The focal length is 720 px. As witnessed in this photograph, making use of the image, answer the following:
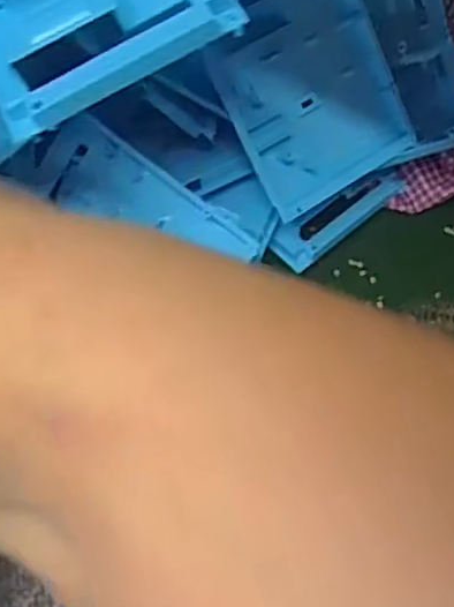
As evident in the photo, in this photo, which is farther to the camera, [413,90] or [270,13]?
[413,90]

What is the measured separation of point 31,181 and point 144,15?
19.6 cm

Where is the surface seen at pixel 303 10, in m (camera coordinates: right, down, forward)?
(0.054, -0.206, 0.517)

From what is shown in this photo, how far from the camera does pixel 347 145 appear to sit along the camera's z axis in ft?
1.738

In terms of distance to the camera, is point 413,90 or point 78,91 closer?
point 78,91

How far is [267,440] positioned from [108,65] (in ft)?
0.928

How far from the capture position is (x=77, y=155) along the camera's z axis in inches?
20.41

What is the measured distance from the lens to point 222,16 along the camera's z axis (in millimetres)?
350

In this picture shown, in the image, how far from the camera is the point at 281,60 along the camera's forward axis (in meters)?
0.515

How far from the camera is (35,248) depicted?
0.111m

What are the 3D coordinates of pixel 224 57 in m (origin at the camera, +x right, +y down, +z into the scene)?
(-0.002, -0.166, 0.494)

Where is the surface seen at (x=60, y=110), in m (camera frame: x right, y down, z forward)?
(-0.080, -0.093, 0.354)

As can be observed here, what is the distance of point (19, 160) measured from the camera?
1.639 ft

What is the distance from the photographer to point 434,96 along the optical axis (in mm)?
563

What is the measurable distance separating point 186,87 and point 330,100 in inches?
4.31

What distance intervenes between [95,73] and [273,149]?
0.611ft

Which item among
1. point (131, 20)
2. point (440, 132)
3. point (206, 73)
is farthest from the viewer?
point (440, 132)

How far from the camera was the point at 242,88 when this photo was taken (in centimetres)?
50.2

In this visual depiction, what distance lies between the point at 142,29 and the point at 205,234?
17.7 cm

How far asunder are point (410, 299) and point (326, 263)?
74mm

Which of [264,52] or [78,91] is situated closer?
[78,91]

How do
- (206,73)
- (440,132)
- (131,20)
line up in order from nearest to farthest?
(131,20), (206,73), (440,132)

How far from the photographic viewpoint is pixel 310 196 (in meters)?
0.522
